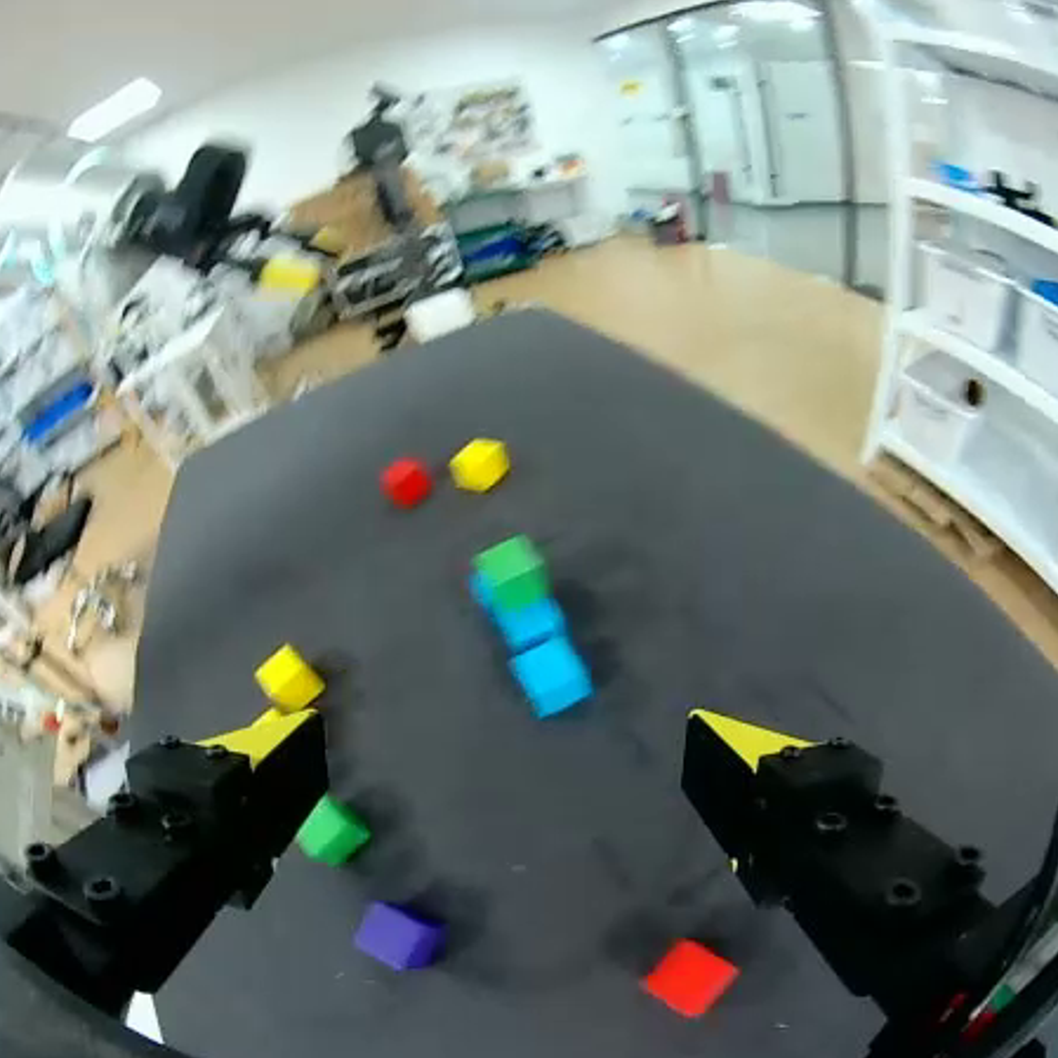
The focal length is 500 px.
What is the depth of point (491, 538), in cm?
41.0
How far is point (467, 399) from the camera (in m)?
0.591
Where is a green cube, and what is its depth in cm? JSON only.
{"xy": [331, 832], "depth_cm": 22.6}
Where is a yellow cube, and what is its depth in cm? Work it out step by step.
Position in the image: (477, 467)
Edges: (460, 485), (501, 444)
Size in pixels = sqrt((501 - 460)**2 + (485 - 444)**2) = 58 px
Real size ~ 5.5 cm
Depth = focal length * real size / size in pixels = 500 * 5.5 / 58 = 47.4 cm
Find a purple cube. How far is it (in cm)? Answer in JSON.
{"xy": [399, 939], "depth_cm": 18.0}
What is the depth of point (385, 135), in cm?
171.0
